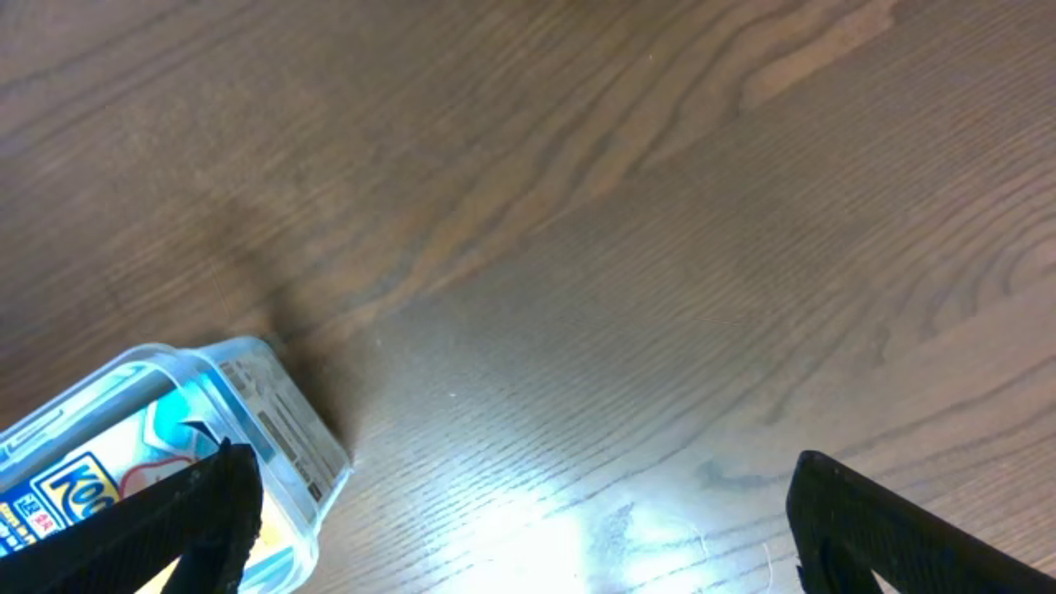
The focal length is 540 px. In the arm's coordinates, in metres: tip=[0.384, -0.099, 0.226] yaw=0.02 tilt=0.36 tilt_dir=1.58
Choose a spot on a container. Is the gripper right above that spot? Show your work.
Container: pixel (149, 414)
Going straight down, the gripper lands at: (523, 326)
Offset right in the image ≈ -0.215 m
Offset up in the image ≈ -0.049 m
Image right, in the arm's axes = (cos(yaw), sin(yaw)) = (cos(0.02), sin(0.02)) = (1.000, 0.020)
Image up, in the arm's axes = (-sin(yaw), cos(yaw)) = (-0.020, 1.000)
Move = offset right × image right + offset up × image up = -0.215 × (1.000, 0.020) + (-0.049) × (-0.020, 1.000) = (-0.214, -0.053) m
Goal = tip + move = (0.384, -0.099) + (-0.214, -0.053) = (0.170, -0.152) m
Length of the move = √((-0.214)² + (-0.053)²) = 0.220 m
Lined up (within 0.02 m)? 0.220 ≥ 0.02, so no
